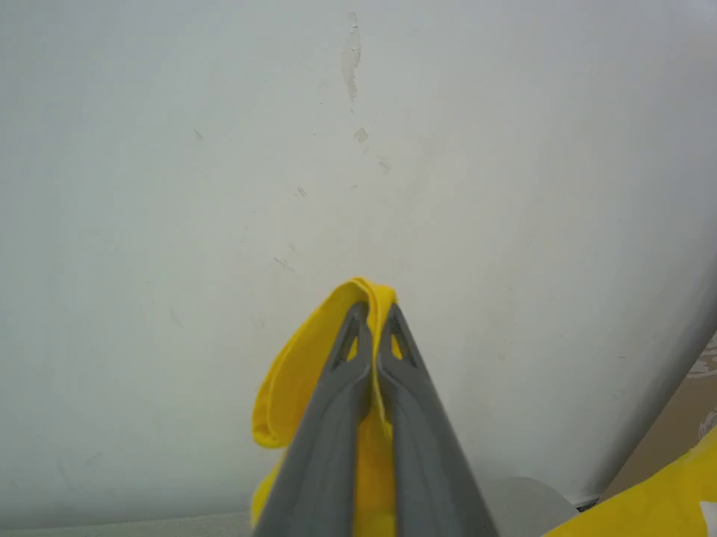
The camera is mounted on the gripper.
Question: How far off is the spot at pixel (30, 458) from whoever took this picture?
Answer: 482 millimeters

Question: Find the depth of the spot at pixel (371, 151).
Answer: 464 millimeters

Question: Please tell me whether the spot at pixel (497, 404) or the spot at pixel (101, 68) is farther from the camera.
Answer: the spot at pixel (497, 404)

